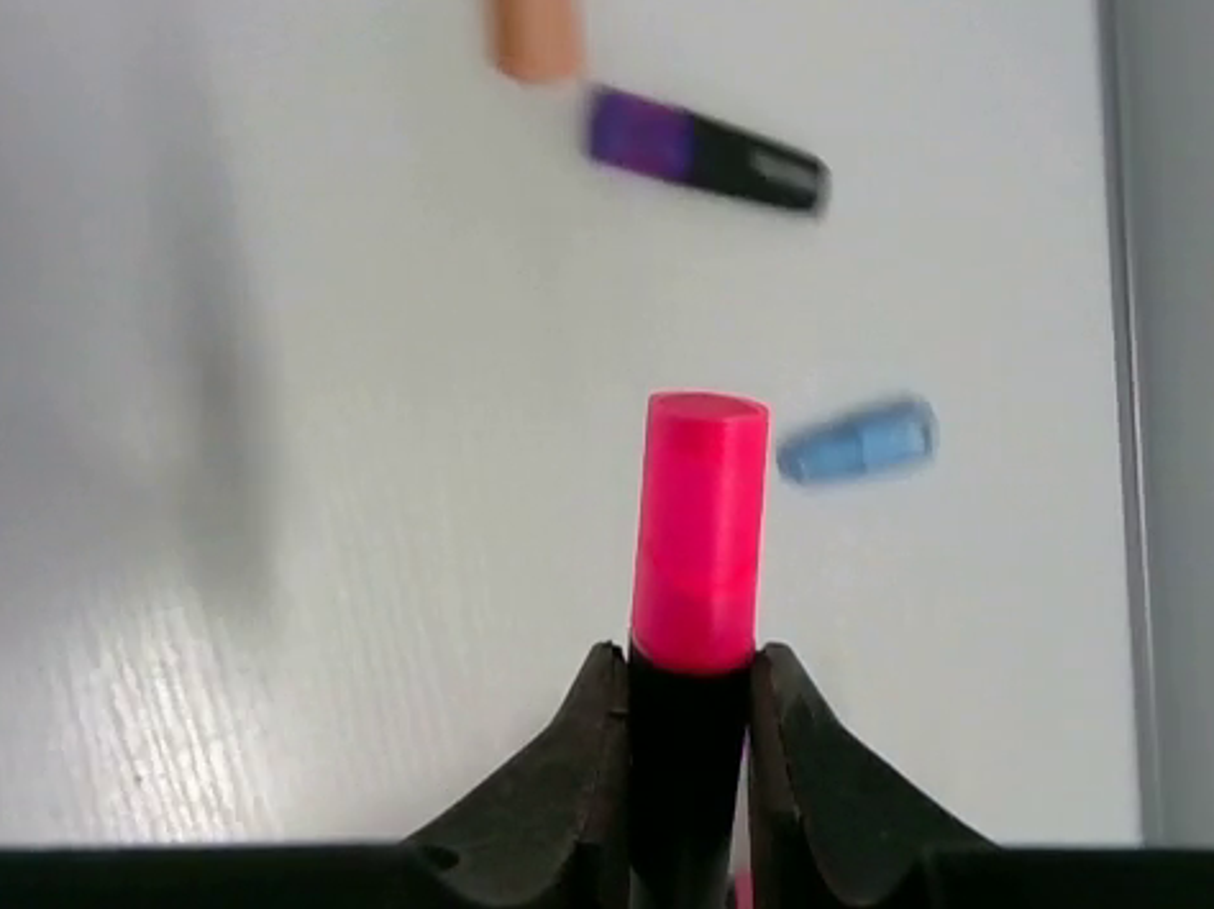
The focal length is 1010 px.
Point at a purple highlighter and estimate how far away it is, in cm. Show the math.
Pixel: (669, 144)
Edge pixels: (696, 188), (715, 122)
Apparent size = √((715 - 696)² + (188 - 122)²) = 69 px
Physical size ≈ 2.4 cm
Distance = focal length · physical size / apparent size = 1010 · 2.4 / 69 = 35.1 cm
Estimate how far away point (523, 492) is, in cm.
34.9
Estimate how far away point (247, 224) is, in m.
0.289
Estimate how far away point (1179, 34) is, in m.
0.566
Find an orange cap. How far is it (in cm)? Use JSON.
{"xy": [536, 44], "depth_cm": 32.9}
